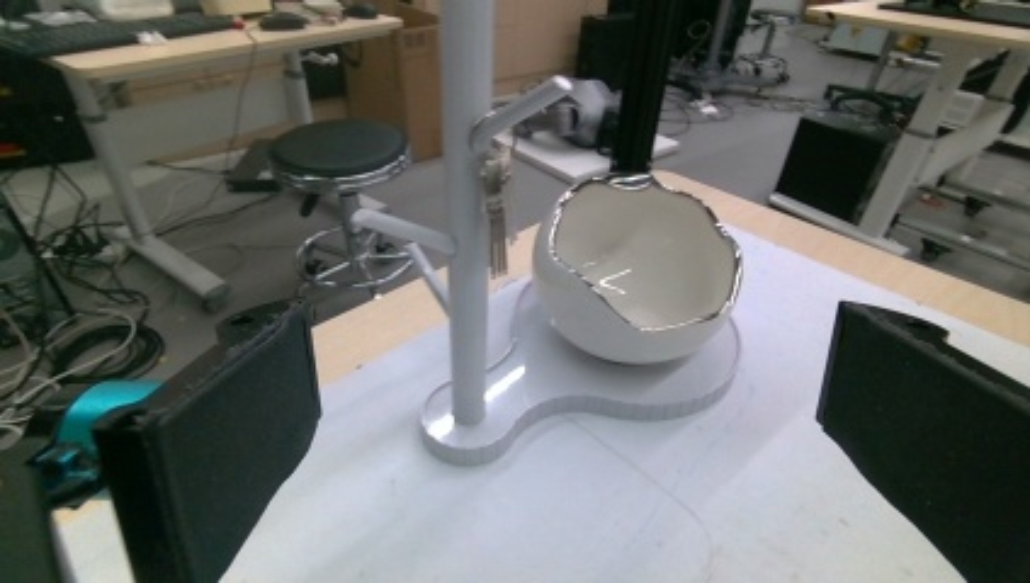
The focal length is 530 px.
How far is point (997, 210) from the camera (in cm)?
206.1
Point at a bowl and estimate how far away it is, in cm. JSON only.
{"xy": [637, 265], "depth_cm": 39.3}
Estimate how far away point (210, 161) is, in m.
2.161
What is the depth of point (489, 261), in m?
0.246
